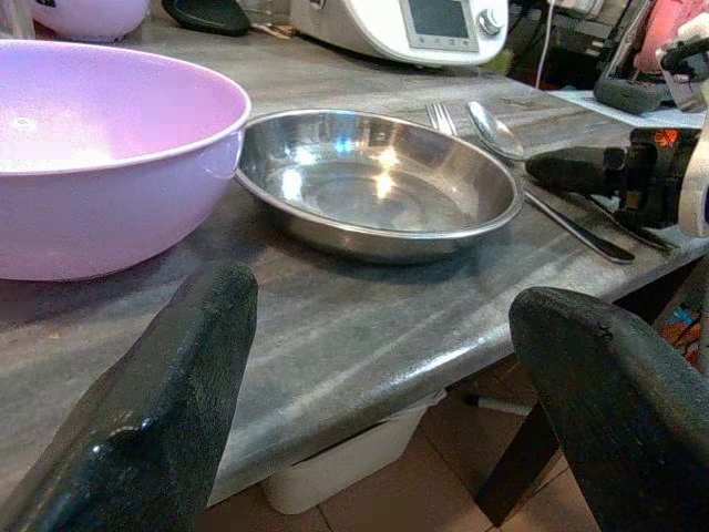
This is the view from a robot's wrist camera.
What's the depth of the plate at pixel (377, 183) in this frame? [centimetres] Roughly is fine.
I'd say 28 centimetres.
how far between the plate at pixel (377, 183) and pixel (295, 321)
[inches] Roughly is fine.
Approximately 5 inches.
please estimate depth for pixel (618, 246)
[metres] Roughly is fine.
Depth: 0.28 metres.
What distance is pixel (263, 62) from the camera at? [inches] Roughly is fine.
20 inches, roughly.
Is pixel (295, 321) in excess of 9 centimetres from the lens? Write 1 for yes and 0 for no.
1
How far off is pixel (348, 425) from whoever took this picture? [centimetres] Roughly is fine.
Roughly 16 centimetres.
